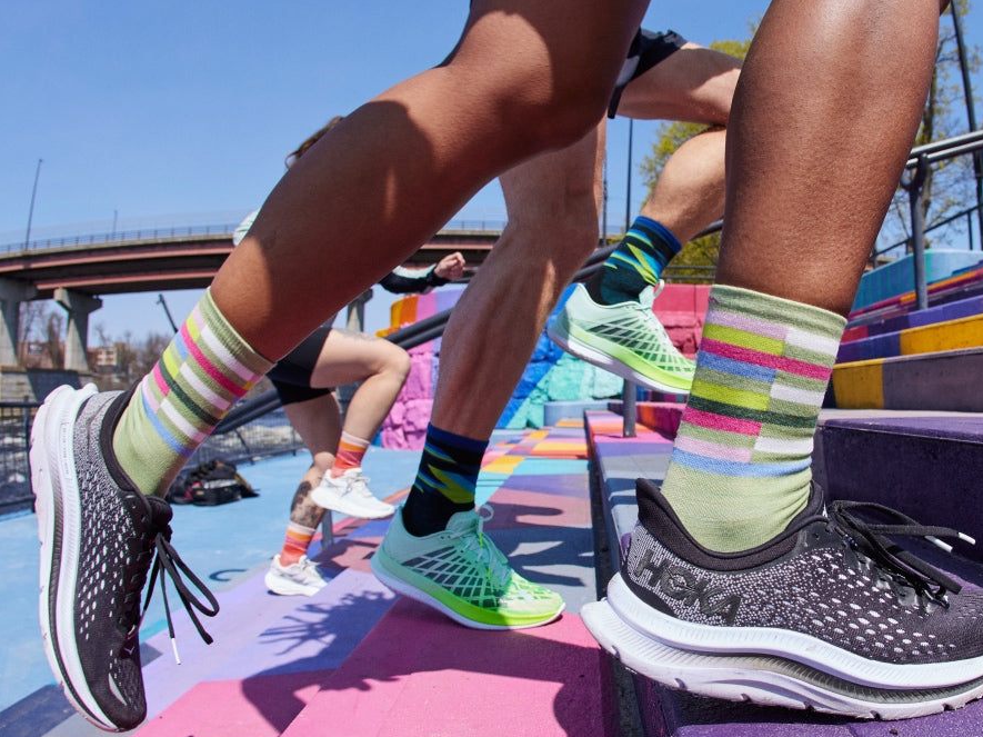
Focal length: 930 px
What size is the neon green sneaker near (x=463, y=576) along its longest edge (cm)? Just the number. 22.7
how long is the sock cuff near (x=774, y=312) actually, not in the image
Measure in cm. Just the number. 9.7
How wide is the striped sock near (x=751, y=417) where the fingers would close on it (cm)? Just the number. 9.1
